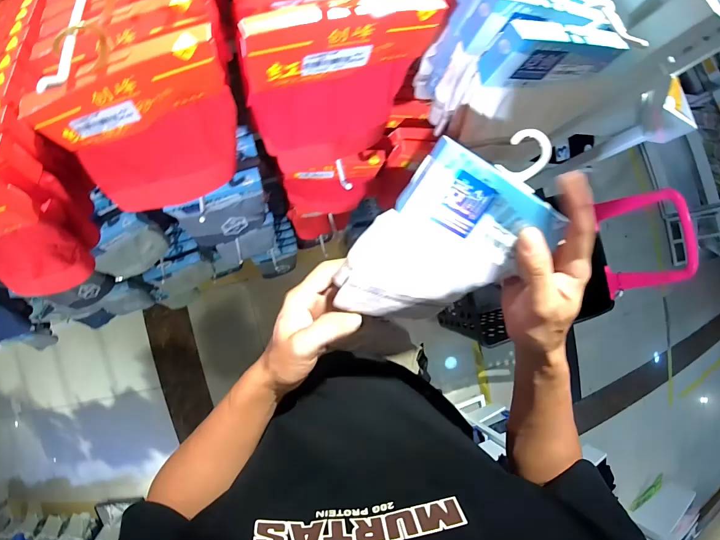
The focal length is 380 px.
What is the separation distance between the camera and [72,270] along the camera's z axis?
0.846 ft

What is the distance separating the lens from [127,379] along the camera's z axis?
1472 mm

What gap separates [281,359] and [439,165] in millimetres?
205

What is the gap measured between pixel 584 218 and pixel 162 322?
164.4 centimetres

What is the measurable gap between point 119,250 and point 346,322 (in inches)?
15.22

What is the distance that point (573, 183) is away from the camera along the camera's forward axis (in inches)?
8.72

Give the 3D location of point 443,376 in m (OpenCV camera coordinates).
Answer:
(0.372, 0.471, 1.605)

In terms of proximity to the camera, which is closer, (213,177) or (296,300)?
(213,177)

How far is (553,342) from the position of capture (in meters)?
0.278

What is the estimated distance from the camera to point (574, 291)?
0.845ft

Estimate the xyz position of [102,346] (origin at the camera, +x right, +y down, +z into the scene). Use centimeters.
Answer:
(-123.4, 33.9, 147.0)

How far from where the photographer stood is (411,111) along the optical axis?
1.521 ft

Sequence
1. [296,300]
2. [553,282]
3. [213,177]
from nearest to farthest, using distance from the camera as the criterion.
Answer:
1. [553,282]
2. [213,177]
3. [296,300]

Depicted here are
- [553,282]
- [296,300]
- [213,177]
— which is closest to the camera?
[553,282]

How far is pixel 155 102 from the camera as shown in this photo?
187 millimetres

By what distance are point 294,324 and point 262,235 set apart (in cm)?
50.4

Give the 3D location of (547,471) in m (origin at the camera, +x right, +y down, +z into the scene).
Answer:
(0.209, 0.216, 0.335)

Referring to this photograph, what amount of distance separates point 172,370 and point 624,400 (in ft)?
8.606

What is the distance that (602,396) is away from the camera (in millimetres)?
1878

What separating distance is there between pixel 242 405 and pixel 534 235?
294mm

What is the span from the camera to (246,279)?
1468 millimetres
